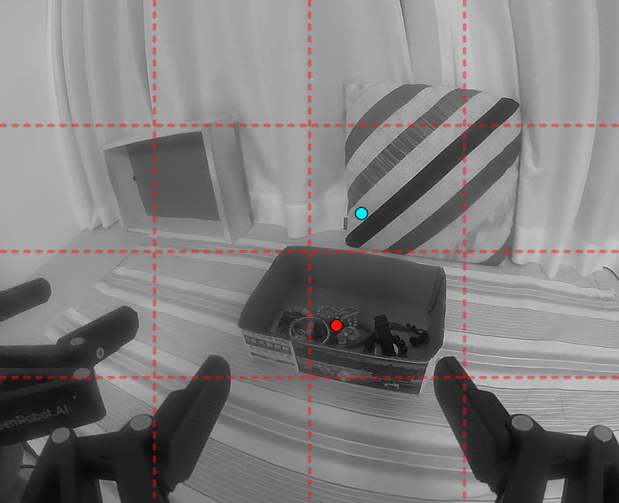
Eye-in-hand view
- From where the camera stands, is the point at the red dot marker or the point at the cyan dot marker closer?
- the point at the red dot marker
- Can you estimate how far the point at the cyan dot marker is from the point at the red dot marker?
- 27.9 centimeters
